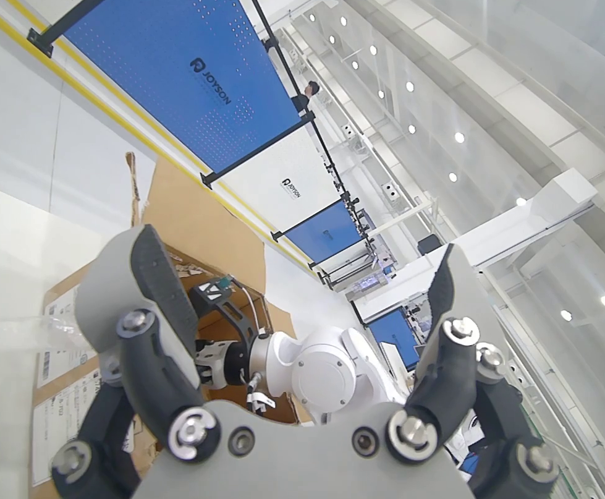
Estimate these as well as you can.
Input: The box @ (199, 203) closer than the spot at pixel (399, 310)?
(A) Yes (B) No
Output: (A)
